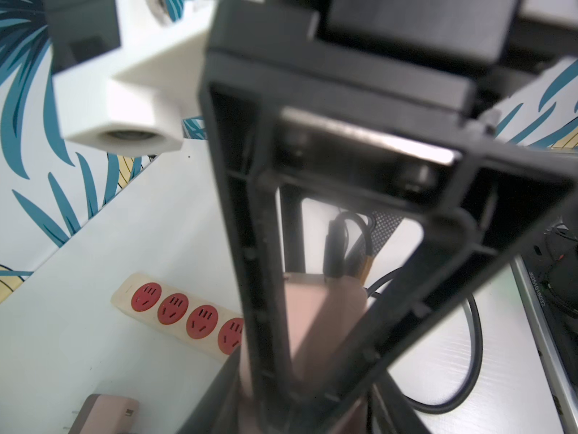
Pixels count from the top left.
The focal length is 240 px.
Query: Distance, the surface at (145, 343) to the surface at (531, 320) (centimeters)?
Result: That's roughly 46.5 centimeters.
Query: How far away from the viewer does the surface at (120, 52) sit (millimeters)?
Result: It's roughly 65 millimeters from the lens.
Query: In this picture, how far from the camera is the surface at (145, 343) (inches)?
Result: About 12.4 inches.
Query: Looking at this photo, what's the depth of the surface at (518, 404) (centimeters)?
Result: About 22.4 centimeters.
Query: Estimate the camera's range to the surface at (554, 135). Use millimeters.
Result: The depth is 441 millimeters.
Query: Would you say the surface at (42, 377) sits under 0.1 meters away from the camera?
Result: No
